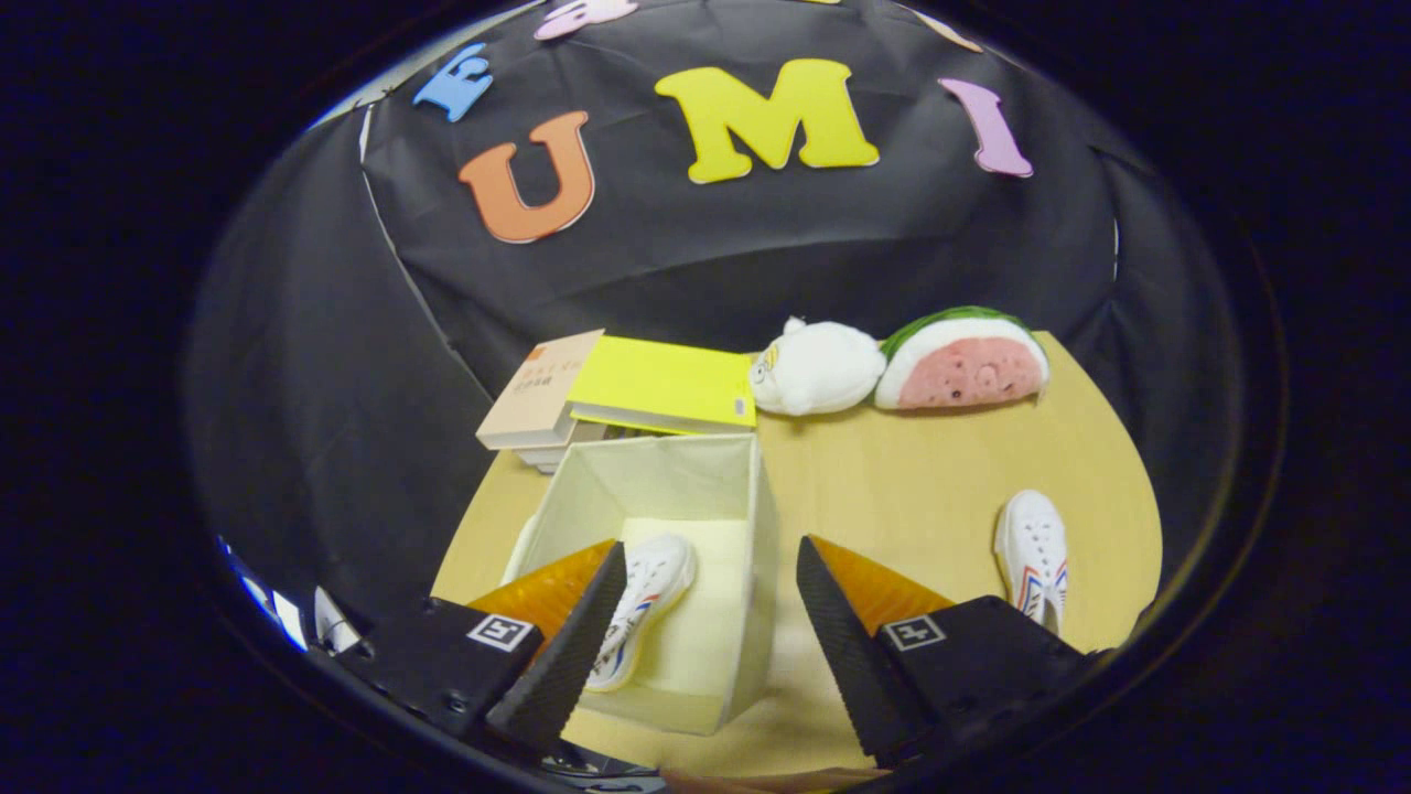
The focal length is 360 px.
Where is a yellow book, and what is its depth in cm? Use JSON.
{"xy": [658, 387], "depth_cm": 49.1}
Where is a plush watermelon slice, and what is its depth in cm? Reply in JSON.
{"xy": [967, 360], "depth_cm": 37.9}
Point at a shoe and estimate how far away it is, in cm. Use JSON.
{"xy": [658, 558], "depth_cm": 32.4}
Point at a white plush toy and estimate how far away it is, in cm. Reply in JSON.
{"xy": [816, 373], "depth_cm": 44.7}
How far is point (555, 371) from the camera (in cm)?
51.8
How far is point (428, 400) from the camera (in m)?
0.671
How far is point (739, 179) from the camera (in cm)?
49.5
